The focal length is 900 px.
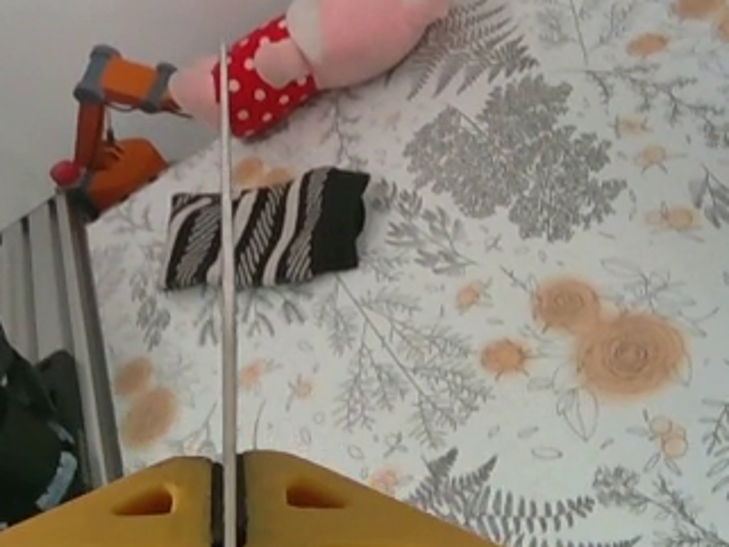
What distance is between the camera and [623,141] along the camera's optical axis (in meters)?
0.499

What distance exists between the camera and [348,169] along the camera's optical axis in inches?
23.39

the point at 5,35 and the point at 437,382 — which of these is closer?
the point at 437,382

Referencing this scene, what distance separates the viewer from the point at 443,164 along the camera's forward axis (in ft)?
1.818

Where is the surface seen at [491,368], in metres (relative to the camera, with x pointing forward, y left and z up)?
(0.444, -0.058, -0.044)

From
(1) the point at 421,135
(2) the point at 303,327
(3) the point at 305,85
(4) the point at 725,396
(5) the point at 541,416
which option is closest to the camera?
(4) the point at 725,396

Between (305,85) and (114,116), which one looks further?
(114,116)

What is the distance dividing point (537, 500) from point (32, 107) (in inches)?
20.39

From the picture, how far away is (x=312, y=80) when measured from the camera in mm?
632

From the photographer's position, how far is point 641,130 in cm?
50.0

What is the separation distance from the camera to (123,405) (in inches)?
21.33

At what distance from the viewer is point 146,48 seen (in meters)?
0.714

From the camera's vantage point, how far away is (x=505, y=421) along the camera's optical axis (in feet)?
1.386

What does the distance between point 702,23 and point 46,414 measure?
0.445 metres

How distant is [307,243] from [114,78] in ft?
0.954

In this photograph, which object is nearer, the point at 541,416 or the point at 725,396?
the point at 725,396

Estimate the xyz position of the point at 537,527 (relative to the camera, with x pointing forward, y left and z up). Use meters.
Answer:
(0.384, -0.067, -0.100)

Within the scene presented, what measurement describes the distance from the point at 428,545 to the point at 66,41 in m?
0.689

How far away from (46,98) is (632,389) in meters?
0.516

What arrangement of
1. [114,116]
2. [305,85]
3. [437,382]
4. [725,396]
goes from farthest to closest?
1. [114,116]
2. [305,85]
3. [437,382]
4. [725,396]

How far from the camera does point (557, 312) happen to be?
448 mm

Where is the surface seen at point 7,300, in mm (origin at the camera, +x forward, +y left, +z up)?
(681, 281, -23)

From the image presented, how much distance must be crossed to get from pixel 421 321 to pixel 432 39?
256mm
